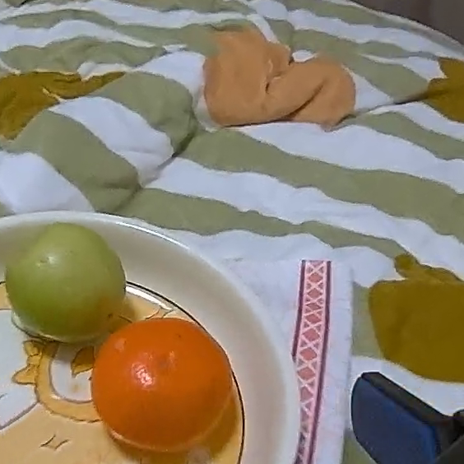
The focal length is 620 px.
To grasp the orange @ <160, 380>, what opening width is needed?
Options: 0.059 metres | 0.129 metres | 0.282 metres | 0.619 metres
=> 0.059 metres
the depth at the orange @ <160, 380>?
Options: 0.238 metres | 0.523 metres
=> 0.238 metres
